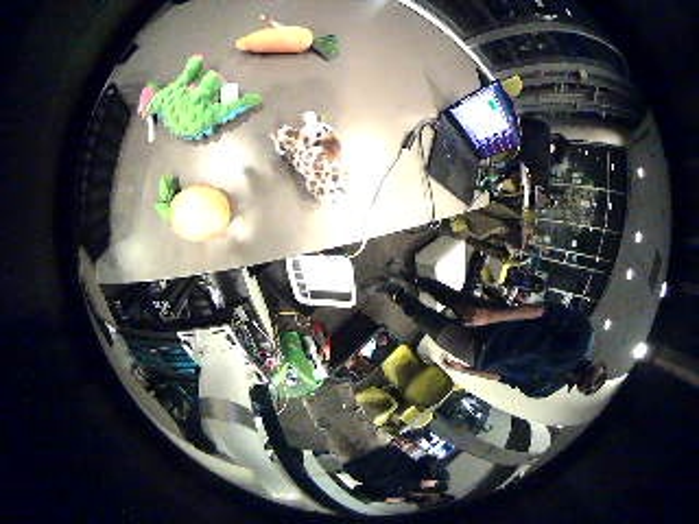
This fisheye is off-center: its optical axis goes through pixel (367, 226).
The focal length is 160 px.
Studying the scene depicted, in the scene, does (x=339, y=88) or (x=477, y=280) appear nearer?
(x=339, y=88)

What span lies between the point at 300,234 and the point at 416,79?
58.3 centimetres

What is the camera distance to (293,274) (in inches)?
33.37

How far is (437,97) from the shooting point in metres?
0.488

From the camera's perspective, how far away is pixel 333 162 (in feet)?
0.852

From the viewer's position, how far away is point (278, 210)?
284mm

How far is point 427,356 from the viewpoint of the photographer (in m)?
1.616

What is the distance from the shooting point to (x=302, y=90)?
0.874 ft

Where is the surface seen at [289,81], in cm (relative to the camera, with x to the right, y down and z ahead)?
(-16.5, -28.0, 24.7)

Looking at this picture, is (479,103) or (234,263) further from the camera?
(479,103)

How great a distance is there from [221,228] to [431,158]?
1.803ft

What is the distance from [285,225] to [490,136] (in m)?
0.786

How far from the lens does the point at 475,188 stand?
0.676 meters

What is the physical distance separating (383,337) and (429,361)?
3.904ft

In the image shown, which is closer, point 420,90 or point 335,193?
point 335,193

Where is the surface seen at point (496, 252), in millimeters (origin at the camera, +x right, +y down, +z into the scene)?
(1235, 328, 1316)

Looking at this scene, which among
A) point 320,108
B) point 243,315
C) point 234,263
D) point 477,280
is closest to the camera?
point 234,263

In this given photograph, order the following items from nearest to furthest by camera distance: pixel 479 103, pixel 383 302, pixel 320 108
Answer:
pixel 320 108 < pixel 479 103 < pixel 383 302

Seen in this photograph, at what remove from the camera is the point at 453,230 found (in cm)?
174.7

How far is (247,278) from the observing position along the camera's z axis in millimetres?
565

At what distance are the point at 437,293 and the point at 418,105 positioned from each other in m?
1.230

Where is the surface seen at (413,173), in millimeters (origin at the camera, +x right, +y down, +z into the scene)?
(130, -133, 465)

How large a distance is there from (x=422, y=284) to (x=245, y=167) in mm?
1382
